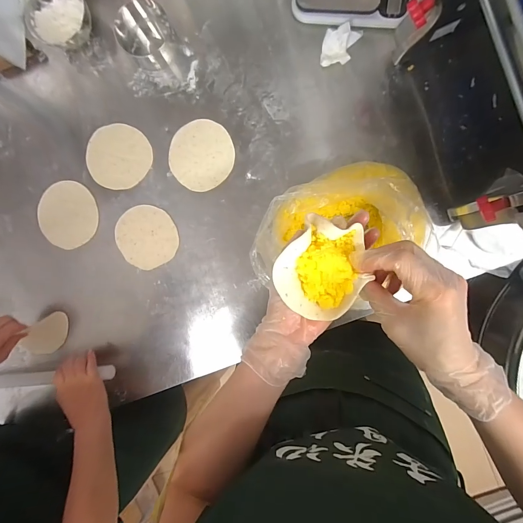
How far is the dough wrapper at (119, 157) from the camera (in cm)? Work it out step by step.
Edges: (85, 156), (153, 156)
Physical span ≈ 13.0 cm
Span in the image = 153 - 85 = 68 px
Focal length ≈ 300 px
Depth = focal length × physical span / span in the image = 300 × 13.0 / 68 = 57.4 cm
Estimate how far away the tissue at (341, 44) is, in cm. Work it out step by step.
Edges: (348, 21), (324, 67)
Physical span ≈ 8.8 cm
Span in the image = √((348 - 324)² + (67 - 21)²) = 52 px
Depth = focal length × physical span / span in the image = 300 × 8.8 / 52 = 50.8 cm
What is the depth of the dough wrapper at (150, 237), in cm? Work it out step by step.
Edges: (146, 204), (146, 270)
Physical span ≈ 12.8 cm
Span in the image = 270 - 204 = 66 px
Depth = focal length × physical span / span in the image = 300 × 12.8 / 66 = 58.2 cm
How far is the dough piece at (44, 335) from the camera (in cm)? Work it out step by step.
Edges: (20, 345), (68, 317)
Physical span ≈ 11.2 cm
Span in the image = √((68 - 20)² + (345 - 317)²) = 56 px
Depth = focal length × physical span / span in the image = 300 × 11.2 / 56 = 60.0 cm
